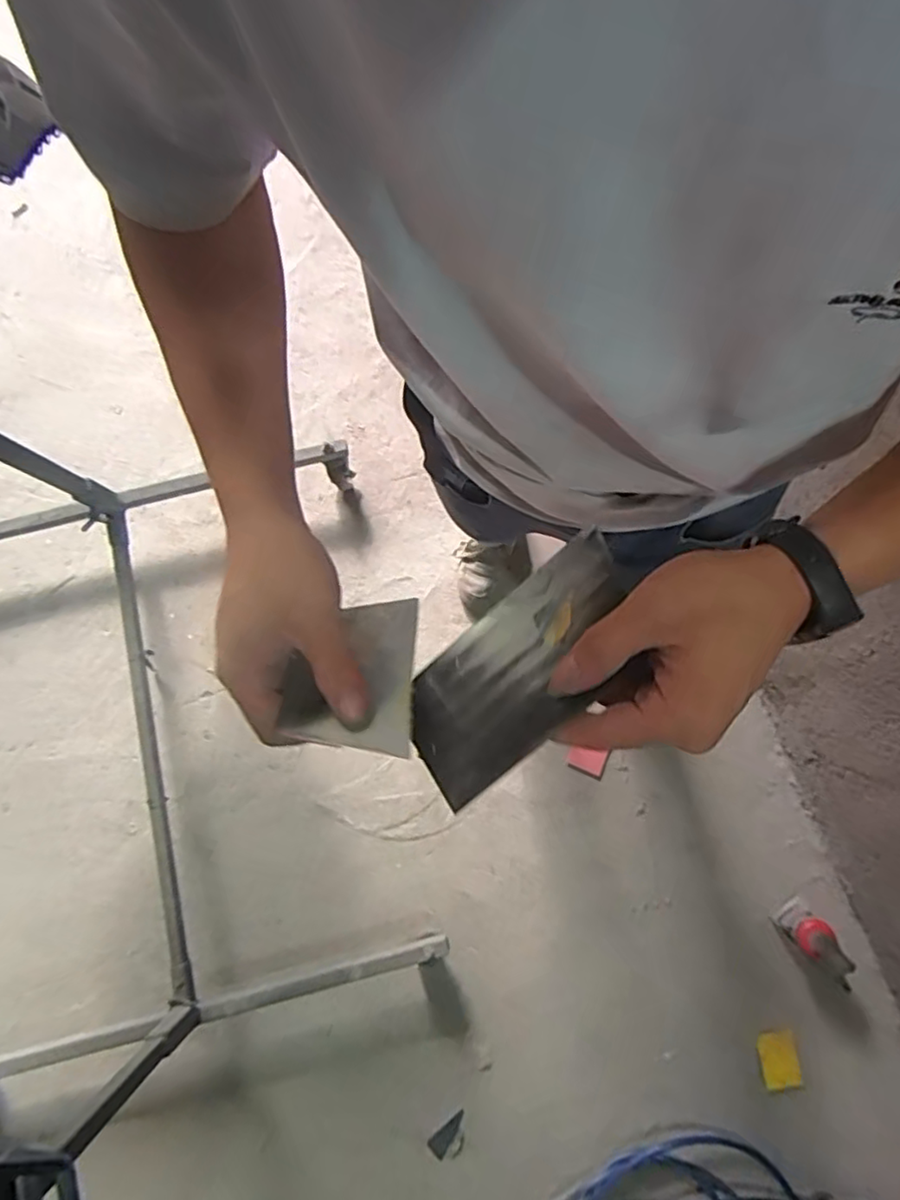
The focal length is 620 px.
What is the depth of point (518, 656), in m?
0.316
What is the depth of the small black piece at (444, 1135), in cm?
122.6
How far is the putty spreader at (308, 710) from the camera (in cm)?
35.1
